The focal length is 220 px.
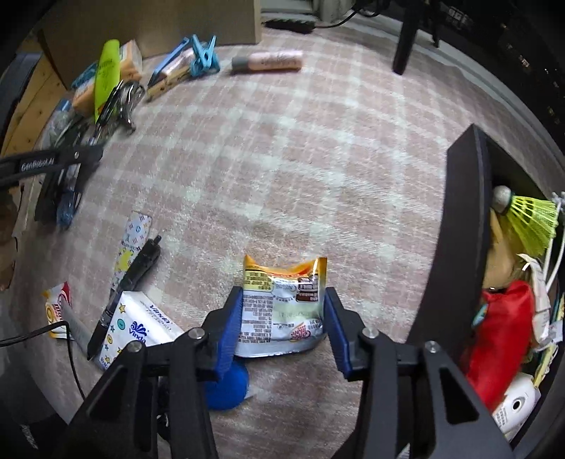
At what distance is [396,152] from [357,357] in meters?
0.153

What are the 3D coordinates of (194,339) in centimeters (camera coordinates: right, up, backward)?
(-3.2, -3.9, -6.9)

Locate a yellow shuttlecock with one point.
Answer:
[529,219]

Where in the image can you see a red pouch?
(501, 325)

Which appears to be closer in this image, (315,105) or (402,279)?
(402,279)

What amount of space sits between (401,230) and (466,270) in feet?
0.185

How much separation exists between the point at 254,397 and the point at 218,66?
31.4cm

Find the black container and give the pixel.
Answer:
(462, 219)

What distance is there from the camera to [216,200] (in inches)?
5.86

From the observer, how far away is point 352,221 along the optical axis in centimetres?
14.0

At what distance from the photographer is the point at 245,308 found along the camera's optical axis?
0.346 ft

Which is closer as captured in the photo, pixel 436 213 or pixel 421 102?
pixel 436 213

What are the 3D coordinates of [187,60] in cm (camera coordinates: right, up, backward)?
(-12.0, 22.2, -19.1)

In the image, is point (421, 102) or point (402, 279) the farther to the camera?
point (421, 102)

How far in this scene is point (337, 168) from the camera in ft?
0.487

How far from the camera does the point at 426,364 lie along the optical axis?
54 mm

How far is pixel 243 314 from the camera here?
0.344 feet

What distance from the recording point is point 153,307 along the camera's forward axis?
0.131 meters

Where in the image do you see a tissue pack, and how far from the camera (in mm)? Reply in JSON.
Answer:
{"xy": [141, 325], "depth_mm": 112}

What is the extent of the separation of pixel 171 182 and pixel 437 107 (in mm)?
274

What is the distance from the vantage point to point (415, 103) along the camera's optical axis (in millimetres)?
161
